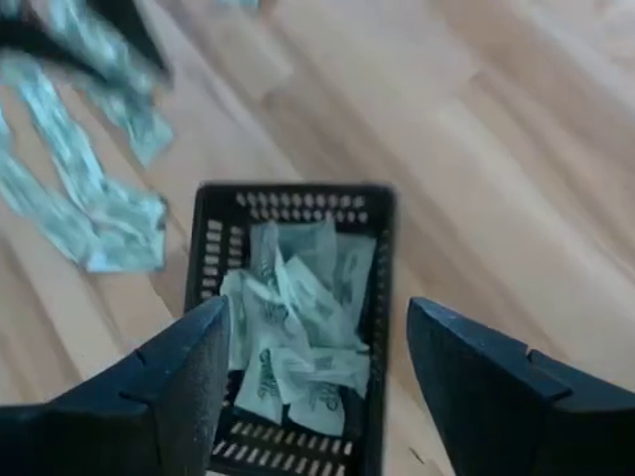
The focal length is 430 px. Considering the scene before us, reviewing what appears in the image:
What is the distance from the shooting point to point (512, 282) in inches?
10.11

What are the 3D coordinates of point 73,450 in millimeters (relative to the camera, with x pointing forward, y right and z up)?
(39, -23, -20)

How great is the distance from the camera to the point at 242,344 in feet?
0.864

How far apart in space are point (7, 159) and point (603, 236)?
441mm

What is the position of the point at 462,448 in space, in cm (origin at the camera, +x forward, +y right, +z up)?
(8.3, 2.7, -4.0)

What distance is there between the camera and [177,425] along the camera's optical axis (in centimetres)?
6.7

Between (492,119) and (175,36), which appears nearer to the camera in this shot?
(492,119)

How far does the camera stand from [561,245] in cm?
25.3

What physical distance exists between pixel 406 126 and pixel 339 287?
0.111 m

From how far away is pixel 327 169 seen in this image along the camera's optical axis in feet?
0.945

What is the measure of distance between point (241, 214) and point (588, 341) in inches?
8.16

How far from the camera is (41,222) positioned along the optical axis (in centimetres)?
33.5

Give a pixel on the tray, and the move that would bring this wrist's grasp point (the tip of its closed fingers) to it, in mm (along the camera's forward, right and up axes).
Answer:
(298, 212), offset (145, -14, 34)

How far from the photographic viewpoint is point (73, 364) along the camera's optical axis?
0.317 metres

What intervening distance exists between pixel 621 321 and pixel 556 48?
0.526 ft

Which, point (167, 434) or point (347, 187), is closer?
point (167, 434)

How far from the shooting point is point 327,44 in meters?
0.297

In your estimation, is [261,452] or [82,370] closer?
[261,452]
